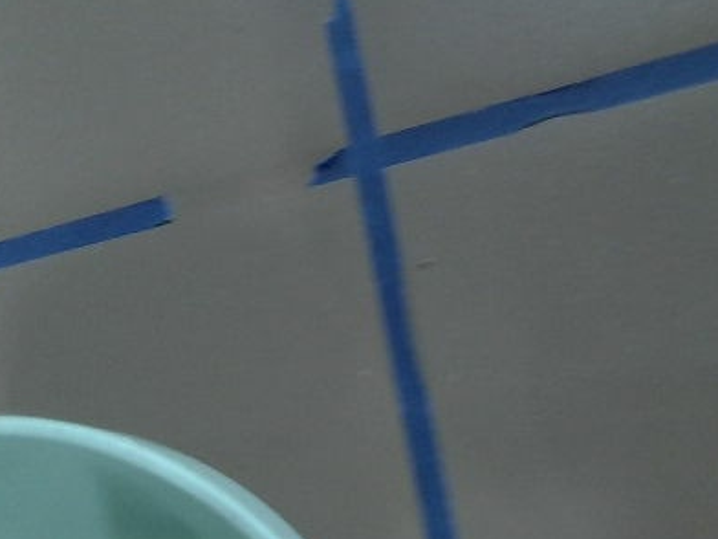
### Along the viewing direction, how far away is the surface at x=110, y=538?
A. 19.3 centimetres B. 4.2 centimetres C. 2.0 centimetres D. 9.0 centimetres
A

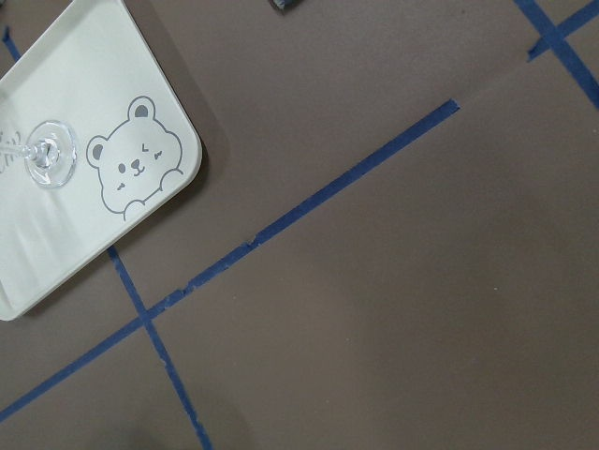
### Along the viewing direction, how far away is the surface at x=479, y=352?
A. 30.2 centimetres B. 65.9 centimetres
A

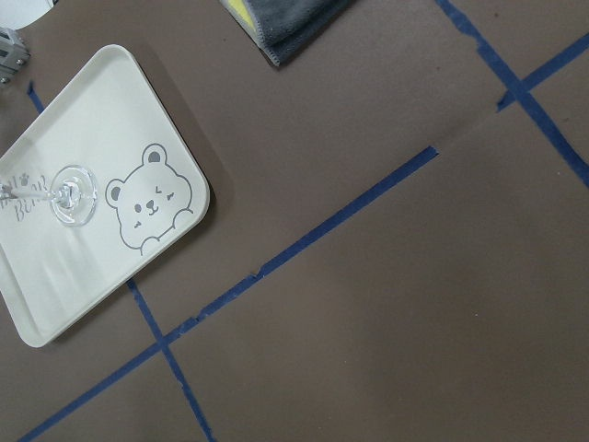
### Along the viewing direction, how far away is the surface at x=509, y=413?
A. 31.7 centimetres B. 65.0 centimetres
A

